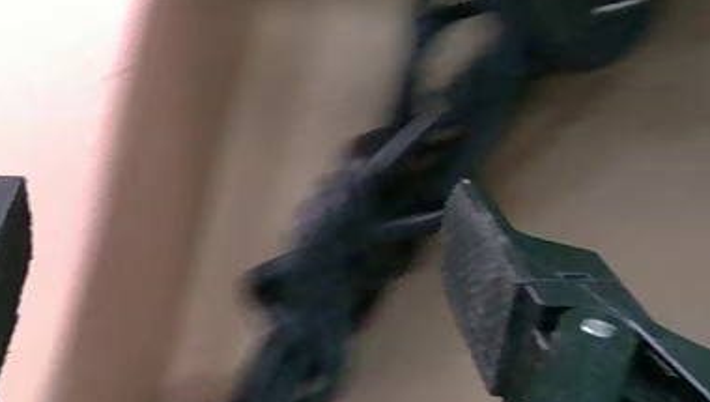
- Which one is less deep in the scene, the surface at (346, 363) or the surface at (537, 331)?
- the surface at (537, 331)
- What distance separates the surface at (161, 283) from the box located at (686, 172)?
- 156 mm
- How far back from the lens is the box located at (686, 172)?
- 241 mm
